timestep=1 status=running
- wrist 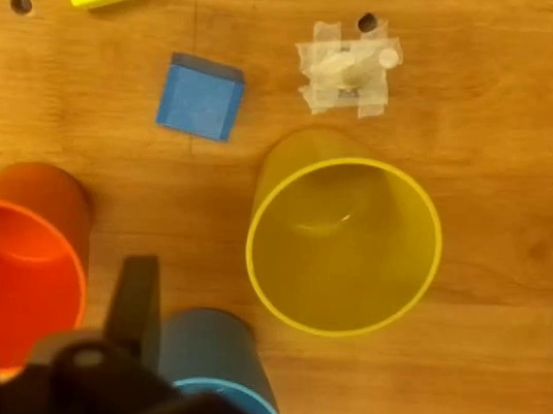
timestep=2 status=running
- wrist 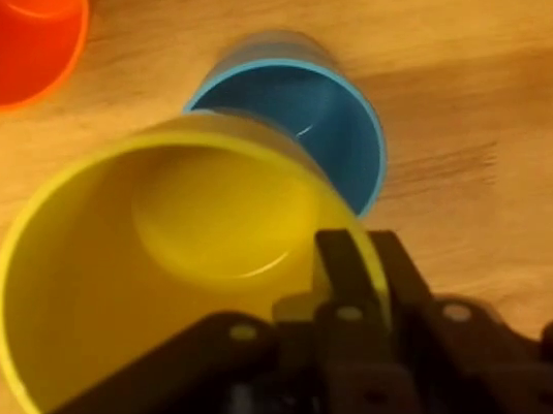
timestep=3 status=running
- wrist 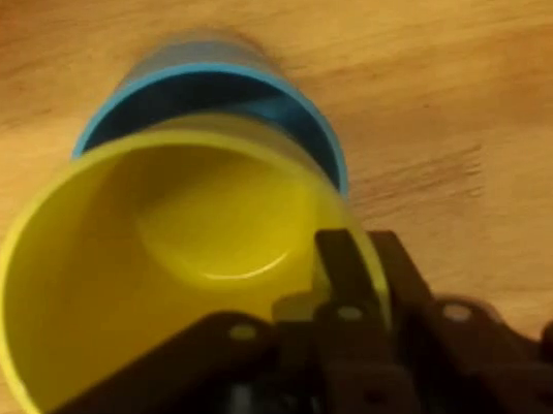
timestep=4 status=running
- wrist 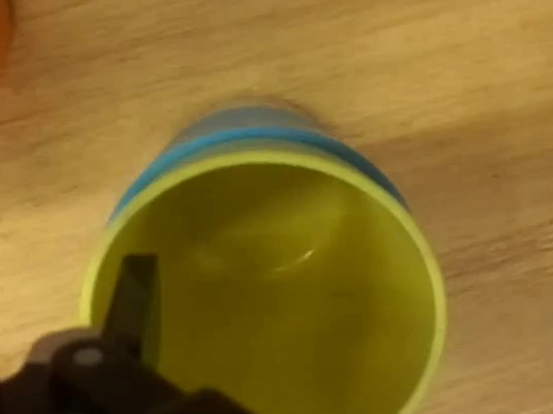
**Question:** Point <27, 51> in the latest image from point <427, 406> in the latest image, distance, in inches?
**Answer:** 7.8 inches

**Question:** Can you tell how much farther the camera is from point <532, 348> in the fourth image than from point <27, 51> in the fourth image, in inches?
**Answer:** 1.9 inches

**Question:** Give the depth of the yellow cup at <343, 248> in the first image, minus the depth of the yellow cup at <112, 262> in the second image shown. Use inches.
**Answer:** 6.5 inches

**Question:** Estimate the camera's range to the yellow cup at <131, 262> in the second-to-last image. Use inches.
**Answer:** 9.0 inches

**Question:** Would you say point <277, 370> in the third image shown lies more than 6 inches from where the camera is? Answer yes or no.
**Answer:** no

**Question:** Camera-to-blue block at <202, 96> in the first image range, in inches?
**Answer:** 13.2 inches

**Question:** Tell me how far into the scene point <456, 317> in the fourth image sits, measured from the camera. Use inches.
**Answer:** 11.2 inches

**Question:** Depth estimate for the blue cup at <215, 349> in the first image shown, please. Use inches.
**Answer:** 14.0 inches

